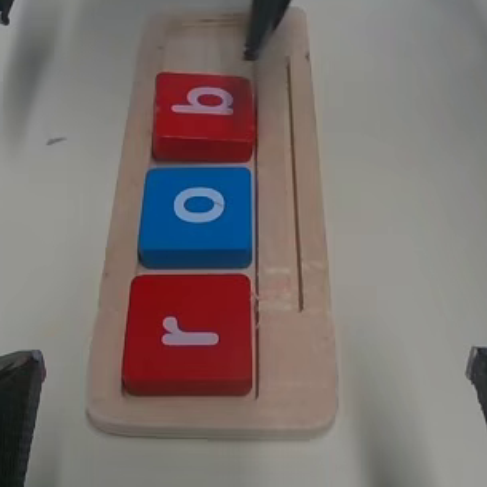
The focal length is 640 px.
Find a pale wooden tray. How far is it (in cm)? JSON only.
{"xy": [312, 347], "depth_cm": 14.6}
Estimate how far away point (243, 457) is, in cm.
13.8
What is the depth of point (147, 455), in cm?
13.9
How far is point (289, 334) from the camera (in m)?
0.148
